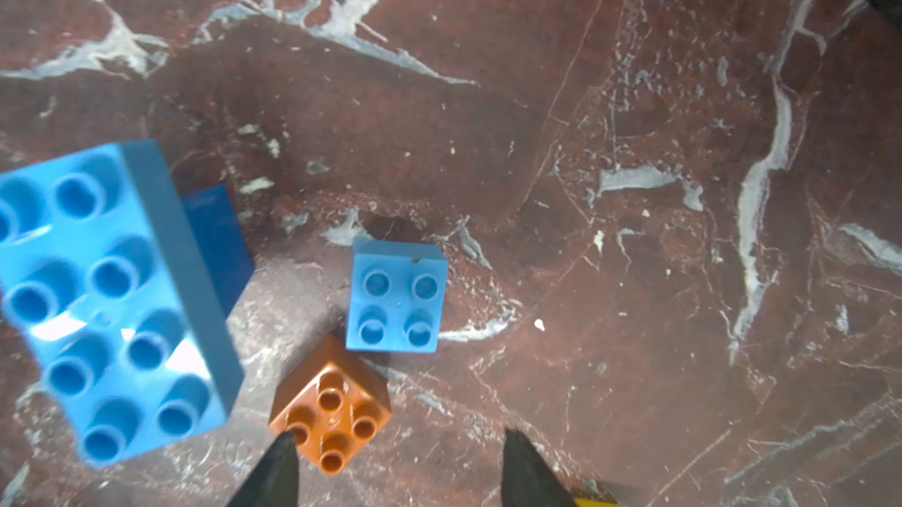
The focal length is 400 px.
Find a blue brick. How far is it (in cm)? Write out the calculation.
Position in the image: (79, 226)
Endpoints: (73, 155), (177, 440)
Apparent span = sqrt((177 - 73)^2 + (440 - 155)^2) = 303 px
Actual span: about 6.0 cm
Depth = focal length * actual span / apparent span = 400 * 6.0 / 303 = 7.9 cm
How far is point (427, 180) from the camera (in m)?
0.149
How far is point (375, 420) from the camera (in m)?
0.141
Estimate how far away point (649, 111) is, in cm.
15.6
